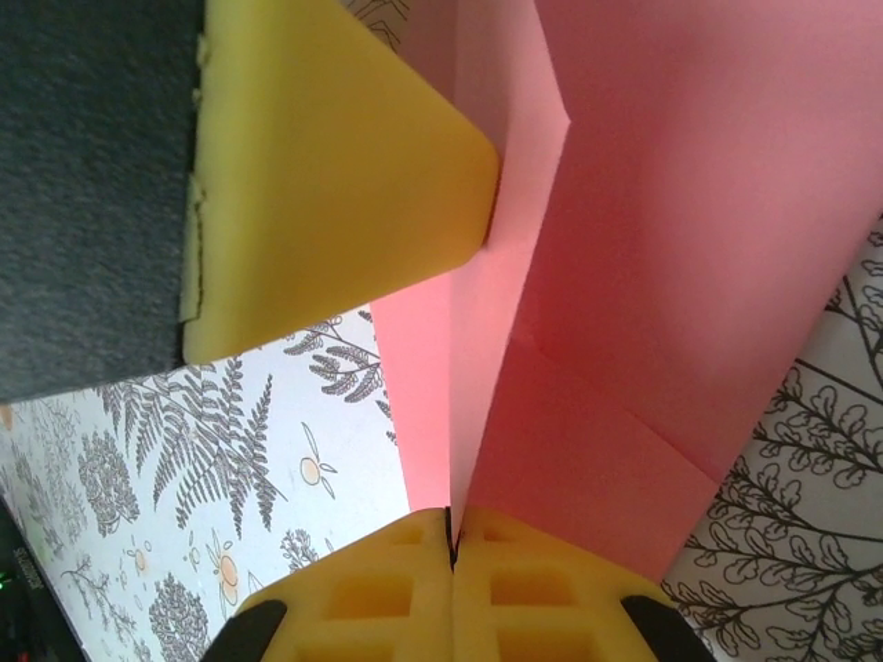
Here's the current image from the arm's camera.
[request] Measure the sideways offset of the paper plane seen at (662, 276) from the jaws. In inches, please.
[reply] Just about 1.3 in to the right.
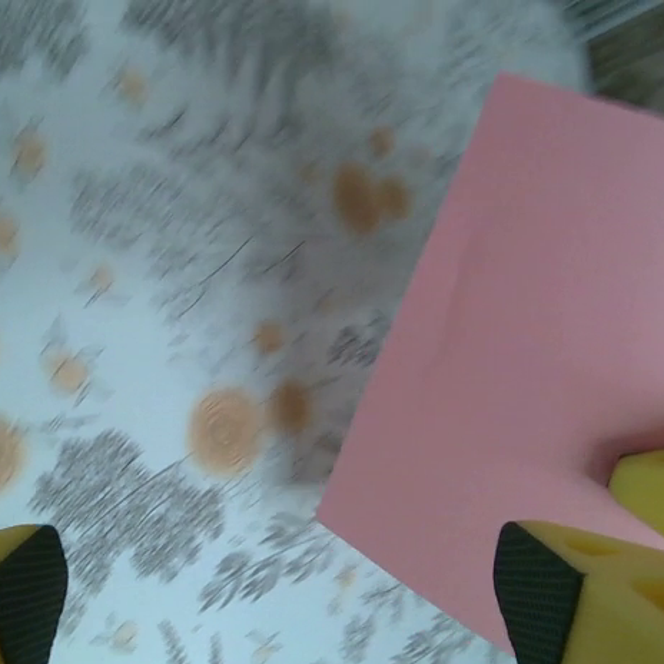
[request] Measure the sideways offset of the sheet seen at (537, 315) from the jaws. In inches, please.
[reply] Just about 3.4 in to the right.
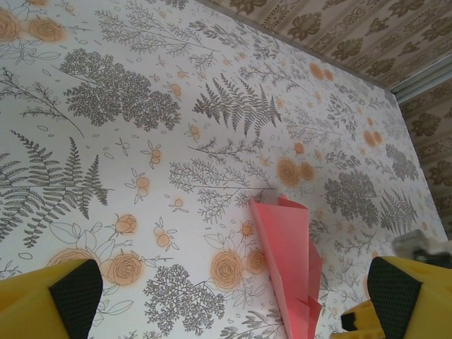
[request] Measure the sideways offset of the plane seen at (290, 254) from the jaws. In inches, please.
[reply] Just about 2.6 in to the right.
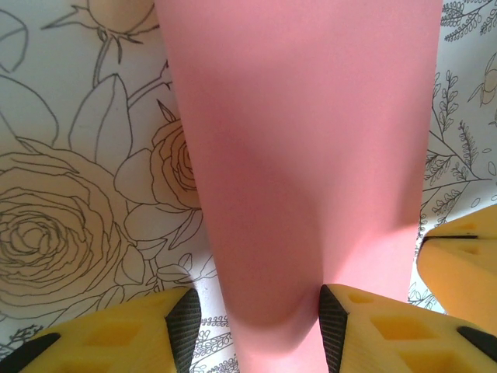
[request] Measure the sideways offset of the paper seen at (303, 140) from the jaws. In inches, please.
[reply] Just about 0.5 in to the right.
